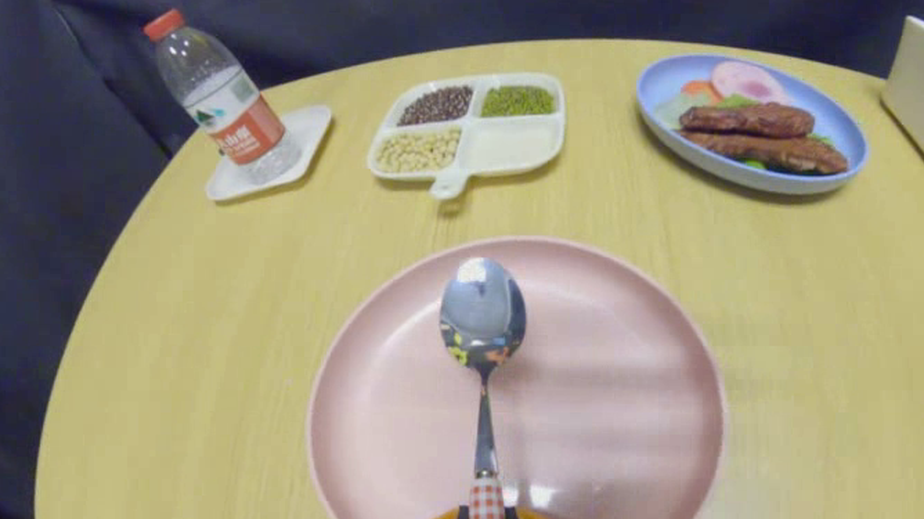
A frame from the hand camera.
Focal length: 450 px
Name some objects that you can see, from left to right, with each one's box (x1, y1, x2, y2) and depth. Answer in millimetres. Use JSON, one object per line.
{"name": "plastic water bottle", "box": [144, 10, 299, 184], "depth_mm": 243}
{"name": "white divided tray", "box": [367, 73, 566, 201], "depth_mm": 328}
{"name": "blue plate", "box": [636, 54, 869, 195], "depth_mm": 336}
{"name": "brown sausage", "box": [681, 104, 815, 138], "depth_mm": 257}
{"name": "brown sausage", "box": [685, 130, 848, 174], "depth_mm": 241}

